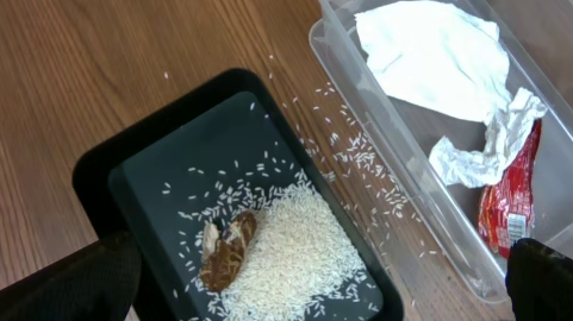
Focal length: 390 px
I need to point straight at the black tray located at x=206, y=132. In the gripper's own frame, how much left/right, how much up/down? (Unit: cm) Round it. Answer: 12 centimetres to the left and 11 centimetres down.
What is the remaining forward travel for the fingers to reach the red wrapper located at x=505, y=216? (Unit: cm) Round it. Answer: 21 centimetres.
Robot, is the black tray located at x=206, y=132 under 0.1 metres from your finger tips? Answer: No.
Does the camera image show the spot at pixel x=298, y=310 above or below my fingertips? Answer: Below.
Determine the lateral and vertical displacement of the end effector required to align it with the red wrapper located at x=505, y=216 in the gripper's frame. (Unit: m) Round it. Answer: 0.17 metres to the right and 0.17 metres down.
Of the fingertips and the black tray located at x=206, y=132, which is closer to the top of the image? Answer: The black tray located at x=206, y=132.
